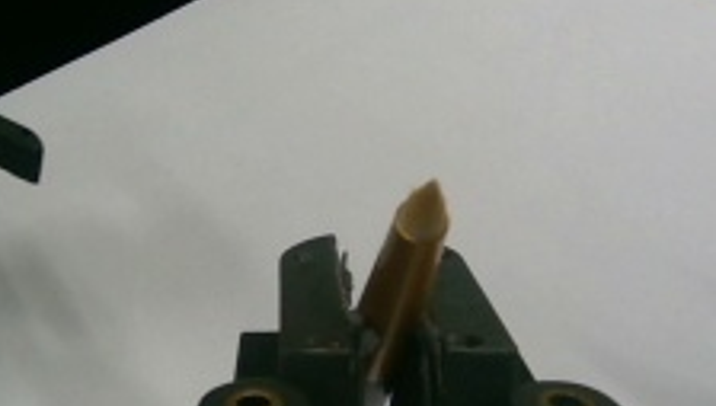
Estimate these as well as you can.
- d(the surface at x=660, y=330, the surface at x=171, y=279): 22.3 centimetres
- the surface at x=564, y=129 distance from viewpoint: 37.4 centimetres
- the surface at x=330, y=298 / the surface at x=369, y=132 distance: 31.5 centimetres
